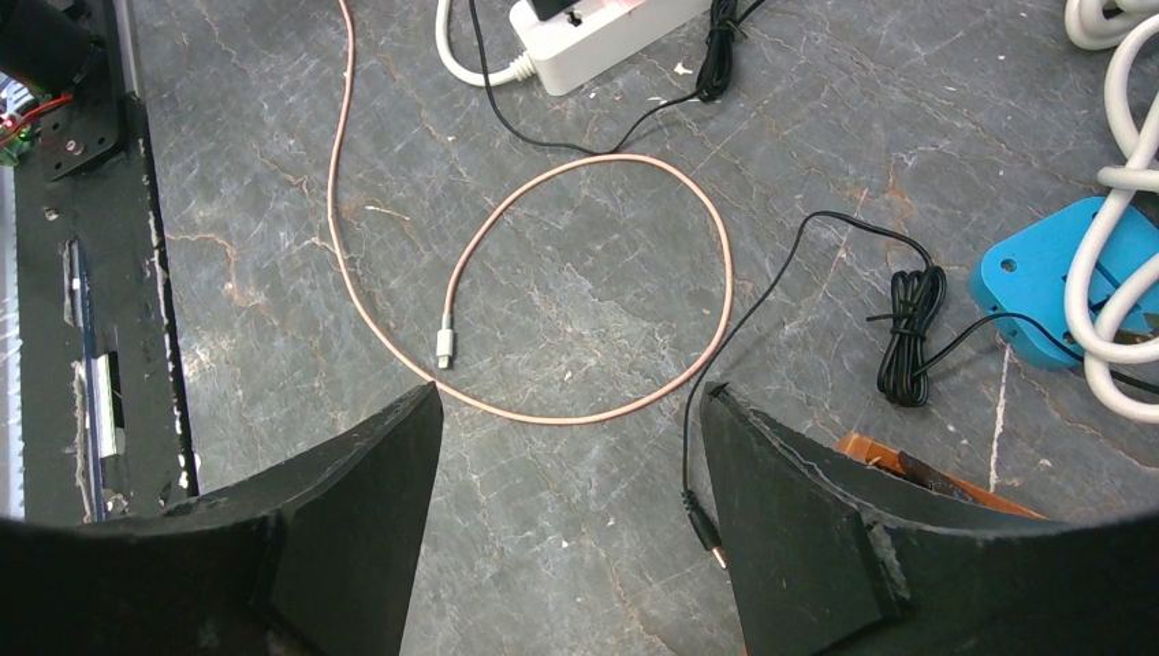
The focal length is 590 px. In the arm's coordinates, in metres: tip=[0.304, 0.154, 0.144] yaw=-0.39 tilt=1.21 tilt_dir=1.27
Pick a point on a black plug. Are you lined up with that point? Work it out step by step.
Black plug: at (701, 522)
Where the gripper would land if lowered straight down: (641, 452)
Gap right in the picture ≈ 0.026 m
Gap up in the picture ≈ -0.032 m
Picture right, in the arm's axes = (cos(yaw), sin(yaw)) = (cos(-0.39), sin(-0.39)) = (0.925, -0.380)
Picture up, in the arm's axes = (-sin(yaw), cos(yaw)) = (0.380, 0.925)
Move = gap right · picture right + gap up · picture up = 0.026 · (0.925, -0.380) + (-0.032) · (0.380, 0.925) = (0.012, -0.039) m
Goal = tip + move = (0.304, 0.154) + (0.012, -0.039) = (0.316, 0.115) m
Distance to move = √(0.012² + (-0.039)²) = 0.041 m
Lined up (within 0.02 m)? 0.041 ≥ 0.02, so no
